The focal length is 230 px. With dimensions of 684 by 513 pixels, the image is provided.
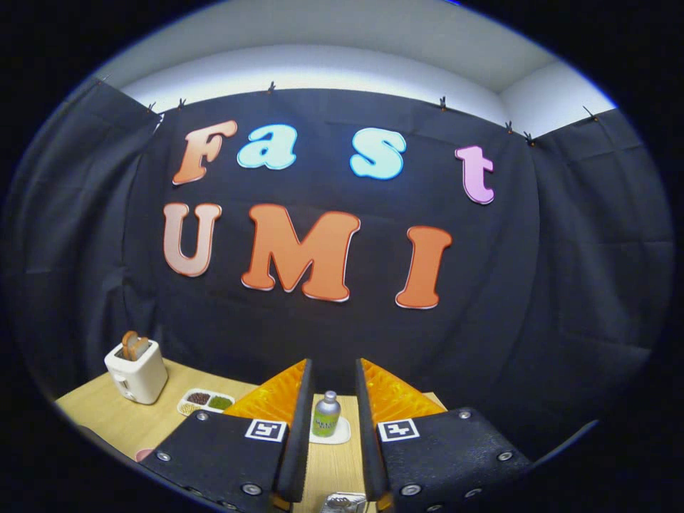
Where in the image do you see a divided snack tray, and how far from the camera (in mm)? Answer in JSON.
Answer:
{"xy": [206, 402], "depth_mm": 453}

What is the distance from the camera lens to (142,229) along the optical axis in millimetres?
715

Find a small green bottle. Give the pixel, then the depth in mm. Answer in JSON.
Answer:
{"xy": [325, 412], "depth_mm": 408}

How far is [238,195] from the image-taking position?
2.311 ft

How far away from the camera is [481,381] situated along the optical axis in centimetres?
70.8

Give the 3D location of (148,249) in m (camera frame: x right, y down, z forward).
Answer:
(-0.804, -0.047, 0.727)

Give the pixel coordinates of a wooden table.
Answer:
(110, 416)

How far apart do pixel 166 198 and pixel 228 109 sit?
0.493m

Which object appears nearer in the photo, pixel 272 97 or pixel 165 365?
pixel 165 365

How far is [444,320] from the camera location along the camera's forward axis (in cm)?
74.4

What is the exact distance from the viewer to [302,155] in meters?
0.703

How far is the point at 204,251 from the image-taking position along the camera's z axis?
711 mm

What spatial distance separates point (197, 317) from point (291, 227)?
0.525 meters

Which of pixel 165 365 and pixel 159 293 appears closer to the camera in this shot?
pixel 165 365

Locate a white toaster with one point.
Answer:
[136,371]

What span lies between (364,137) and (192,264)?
0.790m

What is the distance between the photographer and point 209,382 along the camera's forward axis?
588 mm

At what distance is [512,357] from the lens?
2.167 ft

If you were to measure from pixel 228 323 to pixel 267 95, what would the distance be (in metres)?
1.034

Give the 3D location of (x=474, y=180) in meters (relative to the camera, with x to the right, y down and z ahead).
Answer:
(0.489, -0.325, 0.719)
